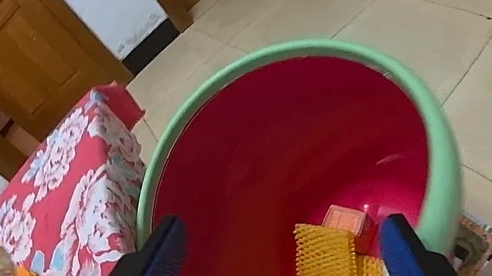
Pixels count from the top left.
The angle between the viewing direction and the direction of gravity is 51 degrees.
